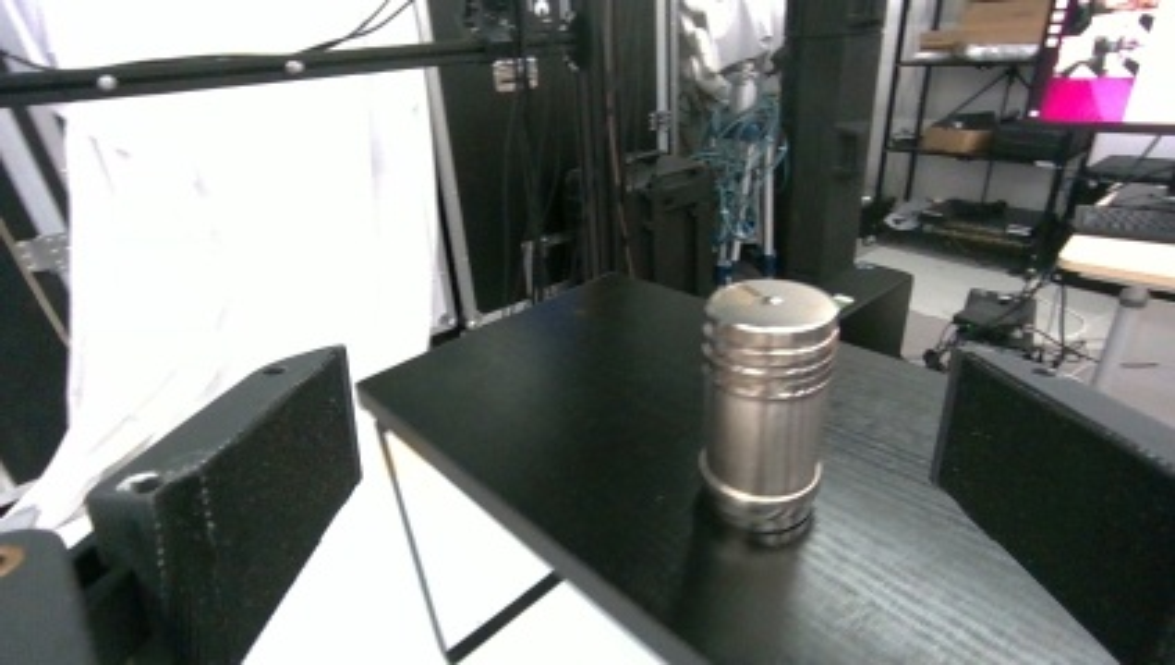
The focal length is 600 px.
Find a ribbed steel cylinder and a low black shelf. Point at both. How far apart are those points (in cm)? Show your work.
Ribbed steel cylinder: at (766, 408), depth ≈ 18.6 cm
Low black shelf: at (583, 403), depth ≈ 28.8 cm
Difference in the image plane ≈ 5.8 cm
Depth difference = 28.8 − 18.6 = 10.2 cm
Total distance = √(difference in the image plane² + depth difference²) = √(5.8² + 10.2²) = 11.7 cm
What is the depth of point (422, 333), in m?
1.866
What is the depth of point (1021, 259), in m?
2.466
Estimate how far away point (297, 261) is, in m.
1.632
